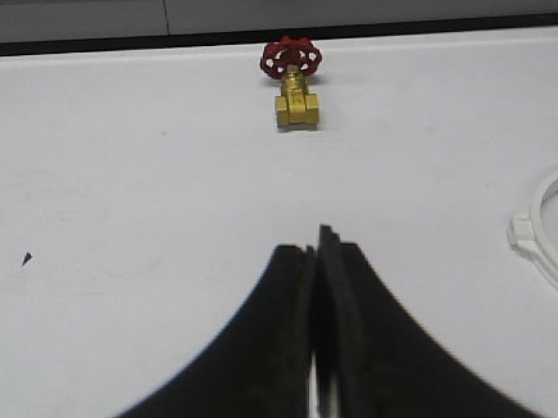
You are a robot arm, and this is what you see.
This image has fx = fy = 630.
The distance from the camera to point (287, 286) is 105 mm.
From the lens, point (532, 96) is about 518 mm away.
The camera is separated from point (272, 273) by 112 mm.
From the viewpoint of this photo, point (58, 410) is 362 mm away.
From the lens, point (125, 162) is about 484 mm away.
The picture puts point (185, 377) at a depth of 77 mm.
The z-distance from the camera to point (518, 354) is 372 mm.
